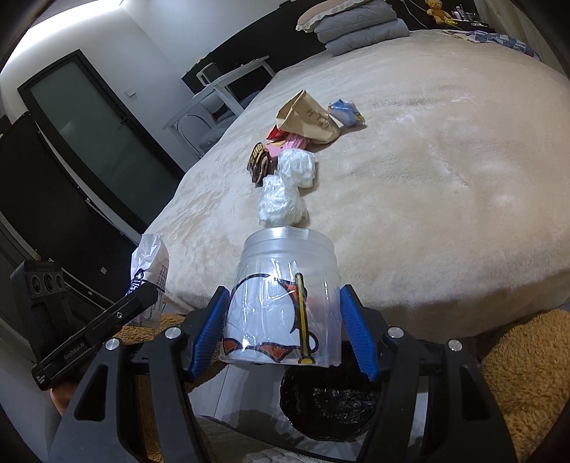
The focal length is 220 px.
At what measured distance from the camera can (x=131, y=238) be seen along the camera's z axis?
1197 mm

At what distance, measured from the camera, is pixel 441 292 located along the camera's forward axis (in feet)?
0.45

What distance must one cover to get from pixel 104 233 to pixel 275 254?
1.41m

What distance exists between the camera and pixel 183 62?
159.7 cm

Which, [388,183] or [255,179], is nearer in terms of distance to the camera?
[388,183]

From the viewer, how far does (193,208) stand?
0.42 meters

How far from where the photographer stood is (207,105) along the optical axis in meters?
1.65

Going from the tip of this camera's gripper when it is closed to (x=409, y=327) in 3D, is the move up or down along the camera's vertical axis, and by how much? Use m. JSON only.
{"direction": "down", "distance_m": 0.048}

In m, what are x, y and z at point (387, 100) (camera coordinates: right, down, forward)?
(0.180, -0.233, 0.290)

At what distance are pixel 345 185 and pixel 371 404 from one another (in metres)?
0.53

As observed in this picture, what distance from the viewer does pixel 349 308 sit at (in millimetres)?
98

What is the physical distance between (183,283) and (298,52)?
6.652 ft

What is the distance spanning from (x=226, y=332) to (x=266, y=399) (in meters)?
0.65

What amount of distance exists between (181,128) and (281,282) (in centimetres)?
174.2

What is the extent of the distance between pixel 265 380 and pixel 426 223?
66.9 cm

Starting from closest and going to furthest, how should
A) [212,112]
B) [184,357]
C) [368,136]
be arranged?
1. [184,357]
2. [368,136]
3. [212,112]

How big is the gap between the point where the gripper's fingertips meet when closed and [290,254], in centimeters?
3.5

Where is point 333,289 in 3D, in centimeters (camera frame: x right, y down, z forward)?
(2.7, 2.7, 10.8)

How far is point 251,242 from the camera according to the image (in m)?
0.12

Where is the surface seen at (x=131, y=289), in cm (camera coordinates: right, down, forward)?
(-13.0, 4.6, 15.2)

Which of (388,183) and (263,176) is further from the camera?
(263,176)

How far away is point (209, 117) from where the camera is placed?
5.504ft

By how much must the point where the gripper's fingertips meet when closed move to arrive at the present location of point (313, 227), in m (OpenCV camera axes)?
(0.032, -0.046, 0.099)

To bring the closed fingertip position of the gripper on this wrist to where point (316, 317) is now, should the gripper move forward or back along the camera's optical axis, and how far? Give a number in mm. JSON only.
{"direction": "back", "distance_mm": 36}

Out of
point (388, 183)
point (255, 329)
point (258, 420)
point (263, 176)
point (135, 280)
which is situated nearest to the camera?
point (255, 329)

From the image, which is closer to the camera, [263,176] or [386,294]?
[386,294]

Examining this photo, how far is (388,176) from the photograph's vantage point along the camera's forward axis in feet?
0.68
